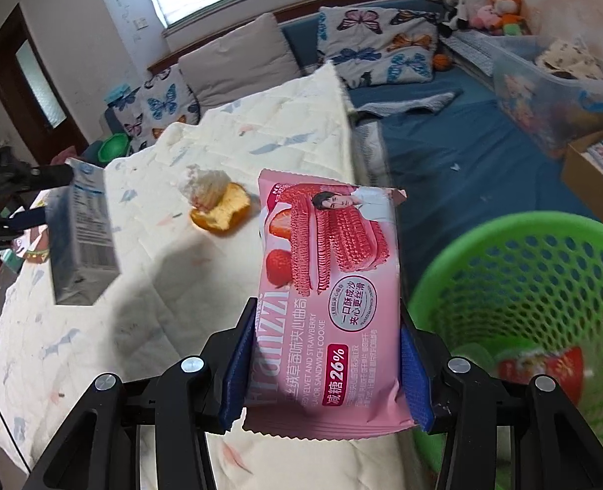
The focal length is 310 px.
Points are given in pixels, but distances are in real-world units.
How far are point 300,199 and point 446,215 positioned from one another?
595mm

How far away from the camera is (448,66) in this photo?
1.126 m

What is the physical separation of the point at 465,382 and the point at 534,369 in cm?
28.9

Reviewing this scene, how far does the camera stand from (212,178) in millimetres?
315

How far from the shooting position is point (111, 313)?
289mm

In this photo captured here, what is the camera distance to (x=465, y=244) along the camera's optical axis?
9.59 inches

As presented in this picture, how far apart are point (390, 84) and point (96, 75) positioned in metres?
1.972

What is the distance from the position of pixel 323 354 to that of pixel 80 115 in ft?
8.679

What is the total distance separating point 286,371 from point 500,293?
315mm

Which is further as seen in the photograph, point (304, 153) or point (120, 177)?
point (120, 177)

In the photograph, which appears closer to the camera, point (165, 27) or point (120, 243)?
point (120, 243)

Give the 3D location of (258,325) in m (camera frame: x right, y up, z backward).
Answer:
(-0.014, -0.026, -0.097)

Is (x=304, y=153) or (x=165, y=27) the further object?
(x=165, y=27)

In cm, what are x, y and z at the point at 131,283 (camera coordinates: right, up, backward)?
(-19.5, -4.6, -31.0)

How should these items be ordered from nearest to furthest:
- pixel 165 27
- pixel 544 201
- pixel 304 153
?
pixel 304 153
pixel 544 201
pixel 165 27

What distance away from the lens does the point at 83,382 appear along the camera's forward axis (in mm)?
237

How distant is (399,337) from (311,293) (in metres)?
0.033

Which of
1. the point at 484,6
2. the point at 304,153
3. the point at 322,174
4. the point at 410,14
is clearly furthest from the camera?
the point at 410,14

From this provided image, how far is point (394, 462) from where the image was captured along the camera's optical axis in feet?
0.435

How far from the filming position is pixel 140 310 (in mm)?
276

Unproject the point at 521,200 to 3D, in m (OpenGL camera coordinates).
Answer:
(0.496, 0.096, -0.556)

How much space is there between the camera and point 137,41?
1.576 meters

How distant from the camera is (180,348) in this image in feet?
0.762
